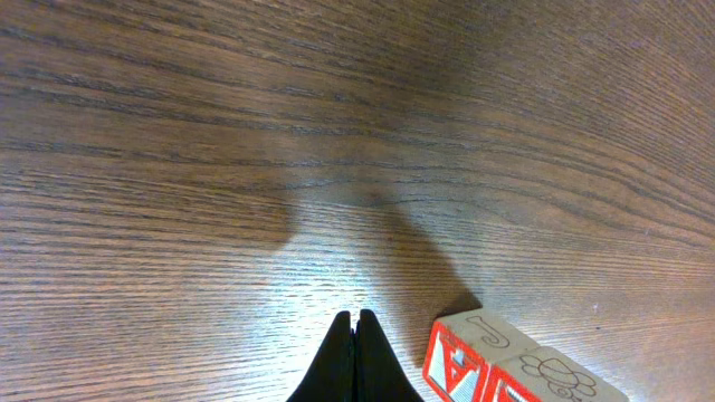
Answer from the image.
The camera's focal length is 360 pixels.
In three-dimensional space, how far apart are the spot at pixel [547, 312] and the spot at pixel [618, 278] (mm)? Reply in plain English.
It's about 63 millimeters.
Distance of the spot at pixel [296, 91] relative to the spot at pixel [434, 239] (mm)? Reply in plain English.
Around 74 millimeters.
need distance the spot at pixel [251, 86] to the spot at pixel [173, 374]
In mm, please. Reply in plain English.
It's about 85 millimeters.
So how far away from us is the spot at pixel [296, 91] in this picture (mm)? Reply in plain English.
That's 95 millimeters.
